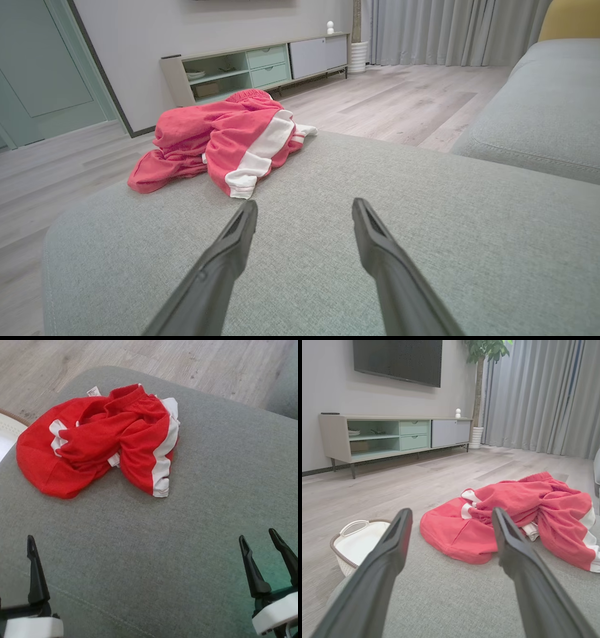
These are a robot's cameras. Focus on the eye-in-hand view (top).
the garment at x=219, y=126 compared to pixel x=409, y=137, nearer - The garment at x=219, y=126
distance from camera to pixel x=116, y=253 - 24.2 cm
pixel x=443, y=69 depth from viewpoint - 290.7 cm
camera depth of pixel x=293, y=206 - 25.3 cm
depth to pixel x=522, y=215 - 19.8 cm
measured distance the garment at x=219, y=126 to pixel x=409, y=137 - 121.8 cm
